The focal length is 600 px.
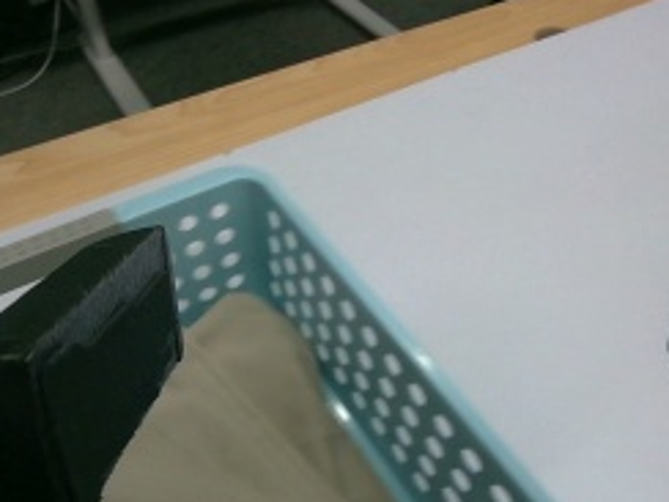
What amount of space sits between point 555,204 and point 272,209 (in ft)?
0.684

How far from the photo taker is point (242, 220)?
0.281 meters

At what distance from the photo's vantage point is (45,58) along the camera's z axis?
174.8 centimetres

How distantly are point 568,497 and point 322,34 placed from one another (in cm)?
179.3

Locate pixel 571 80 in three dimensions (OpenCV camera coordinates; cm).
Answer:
(19.5, -14.0, 47.9)

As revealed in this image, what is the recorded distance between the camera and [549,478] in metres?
0.253

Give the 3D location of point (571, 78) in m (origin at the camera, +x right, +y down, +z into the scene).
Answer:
(0.196, -0.142, 0.481)

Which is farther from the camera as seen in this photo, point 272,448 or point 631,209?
point 631,209

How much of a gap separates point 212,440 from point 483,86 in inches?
13.70

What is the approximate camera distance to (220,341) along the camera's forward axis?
0.912 ft

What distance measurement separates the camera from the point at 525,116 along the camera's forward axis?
0.445m

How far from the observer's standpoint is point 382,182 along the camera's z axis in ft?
1.287

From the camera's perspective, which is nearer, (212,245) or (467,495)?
(467,495)

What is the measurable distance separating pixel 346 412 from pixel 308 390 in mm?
21

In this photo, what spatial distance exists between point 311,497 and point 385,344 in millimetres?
76

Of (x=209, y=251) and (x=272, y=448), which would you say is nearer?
(x=272, y=448)

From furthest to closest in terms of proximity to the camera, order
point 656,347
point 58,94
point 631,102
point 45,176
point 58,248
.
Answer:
point 58,94 → point 631,102 → point 45,176 → point 656,347 → point 58,248

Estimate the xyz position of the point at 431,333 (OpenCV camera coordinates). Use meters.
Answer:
(0.052, 0.044, 0.310)

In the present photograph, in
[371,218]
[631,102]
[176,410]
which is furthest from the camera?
[631,102]

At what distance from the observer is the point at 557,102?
45.7 centimetres

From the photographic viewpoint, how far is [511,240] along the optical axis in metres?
0.359

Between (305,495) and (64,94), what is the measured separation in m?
1.645

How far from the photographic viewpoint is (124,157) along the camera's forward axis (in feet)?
1.426
